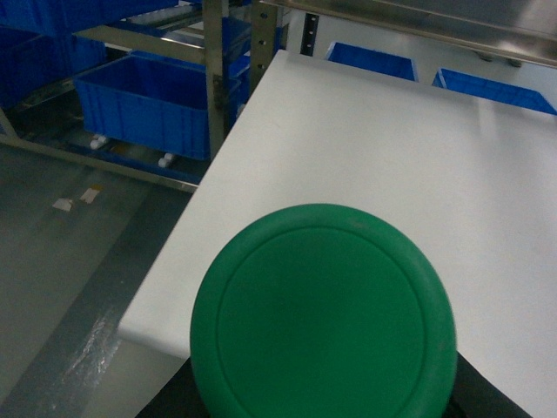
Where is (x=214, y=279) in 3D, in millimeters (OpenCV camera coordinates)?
(-14, 12, 66)

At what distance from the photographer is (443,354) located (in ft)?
0.205

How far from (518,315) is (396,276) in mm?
322

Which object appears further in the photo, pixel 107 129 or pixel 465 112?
pixel 107 129

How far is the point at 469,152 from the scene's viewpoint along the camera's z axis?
0.467 metres

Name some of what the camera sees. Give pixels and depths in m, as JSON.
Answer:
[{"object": "white table", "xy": [392, 147], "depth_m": 0.454}, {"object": "green button", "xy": [324, 313], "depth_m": 0.064}]

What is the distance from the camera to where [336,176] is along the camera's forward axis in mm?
406

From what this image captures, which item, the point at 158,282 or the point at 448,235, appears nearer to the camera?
the point at 158,282

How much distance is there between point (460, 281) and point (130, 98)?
3.320 ft

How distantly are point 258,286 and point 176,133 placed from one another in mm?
1077

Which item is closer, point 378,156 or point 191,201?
point 191,201

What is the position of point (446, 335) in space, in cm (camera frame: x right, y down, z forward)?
(2.9, 2.2, 6.4)

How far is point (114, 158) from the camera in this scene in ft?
3.514

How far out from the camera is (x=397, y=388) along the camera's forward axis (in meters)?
0.061

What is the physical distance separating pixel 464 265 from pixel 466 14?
328 mm

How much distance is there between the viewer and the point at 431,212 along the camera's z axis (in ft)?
1.273

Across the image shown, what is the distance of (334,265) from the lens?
0.213 ft

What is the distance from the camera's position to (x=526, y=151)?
1.589ft
